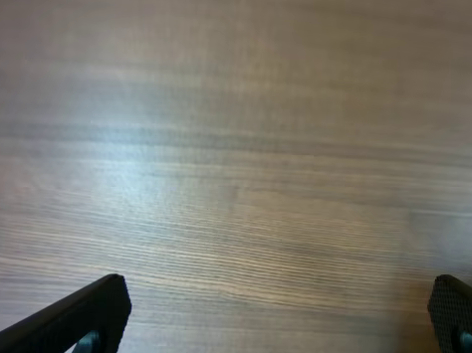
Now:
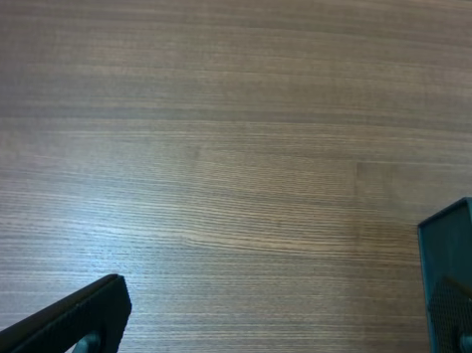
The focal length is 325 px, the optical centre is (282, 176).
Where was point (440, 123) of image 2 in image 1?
out of view
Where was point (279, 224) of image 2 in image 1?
[320, 280]
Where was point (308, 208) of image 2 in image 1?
[351, 263]
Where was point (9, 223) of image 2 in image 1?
[44, 267]
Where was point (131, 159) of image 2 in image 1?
[163, 199]
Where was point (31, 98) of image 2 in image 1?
[40, 114]
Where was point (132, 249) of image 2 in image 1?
[171, 300]
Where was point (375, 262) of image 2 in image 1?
[413, 323]
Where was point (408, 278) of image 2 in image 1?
hidden
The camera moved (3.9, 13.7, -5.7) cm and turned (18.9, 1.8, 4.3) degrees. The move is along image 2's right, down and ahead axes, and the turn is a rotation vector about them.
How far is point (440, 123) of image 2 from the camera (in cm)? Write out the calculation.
Same point in image 1: out of view, so can't triangulate
Depth: about 37.1 cm
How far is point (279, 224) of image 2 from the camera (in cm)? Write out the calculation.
Same point in image 1: (320, 280)
Lens distortion: small
Corrected for the turn = (320, 280) rotated by (-18.9, -1.8, -4.3) degrees = (329, 413)
Disparity in y = 413 - 224 = 189 px
Pixels from centre = 413 - 176 = 237 px
Depth = (focal length * move down - pixels from centre * move ahead) / disparity = (325 * 13.7 - 237 * (-5.7)) / 189 = (4452.5 - (-1350.9)) / 189 = 5803.4 / 189 = 30.7 cm
